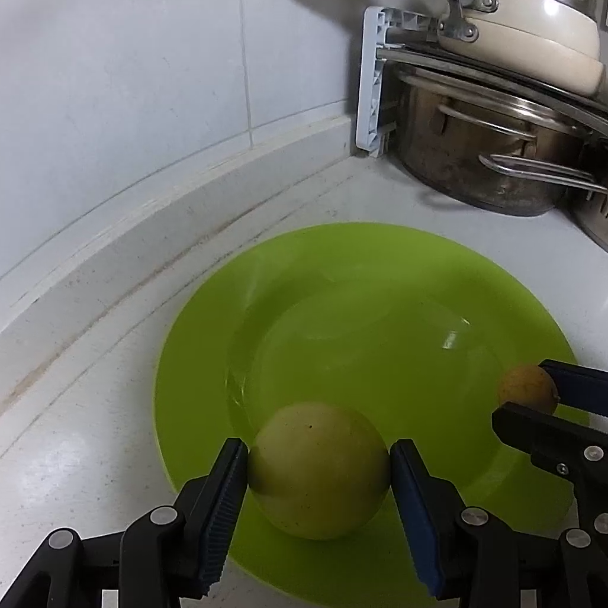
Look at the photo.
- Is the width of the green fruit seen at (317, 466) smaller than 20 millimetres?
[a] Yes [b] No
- [b]
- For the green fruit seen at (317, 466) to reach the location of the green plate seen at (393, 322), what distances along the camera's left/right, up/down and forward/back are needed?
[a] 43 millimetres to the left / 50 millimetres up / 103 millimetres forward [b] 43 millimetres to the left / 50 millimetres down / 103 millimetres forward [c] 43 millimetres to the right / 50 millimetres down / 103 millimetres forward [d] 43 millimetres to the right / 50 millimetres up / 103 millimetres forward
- [d]
